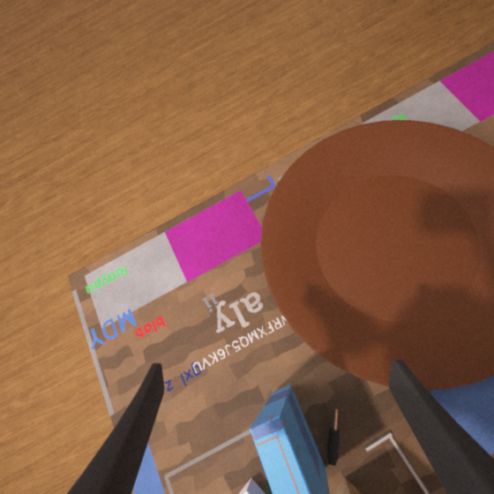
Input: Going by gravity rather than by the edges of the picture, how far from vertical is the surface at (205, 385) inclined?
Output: ~90°
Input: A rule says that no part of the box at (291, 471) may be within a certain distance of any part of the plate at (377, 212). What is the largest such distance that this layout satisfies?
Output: ~3.9 centimetres
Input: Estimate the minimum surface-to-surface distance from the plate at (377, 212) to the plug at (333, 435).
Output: ~3.7 centimetres
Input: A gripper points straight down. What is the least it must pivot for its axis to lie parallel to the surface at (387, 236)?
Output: ~90°
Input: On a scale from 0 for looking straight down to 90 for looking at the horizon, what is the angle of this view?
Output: ~19°
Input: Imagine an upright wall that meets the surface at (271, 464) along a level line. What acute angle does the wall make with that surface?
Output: ~90°
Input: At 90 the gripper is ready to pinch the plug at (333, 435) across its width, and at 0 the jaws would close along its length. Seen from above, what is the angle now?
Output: ~81°
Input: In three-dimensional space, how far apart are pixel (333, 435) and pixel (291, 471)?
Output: ~13.8 centimetres
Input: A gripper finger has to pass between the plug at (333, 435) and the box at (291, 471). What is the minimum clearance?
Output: ~0.4 centimetres
